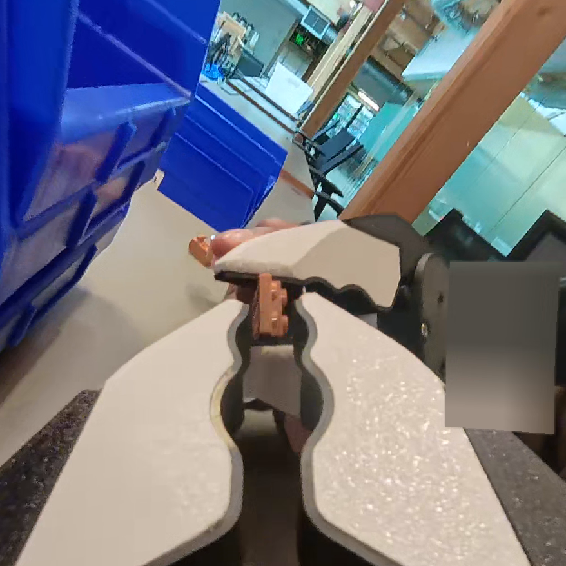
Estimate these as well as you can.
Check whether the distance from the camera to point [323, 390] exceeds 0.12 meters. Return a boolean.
False
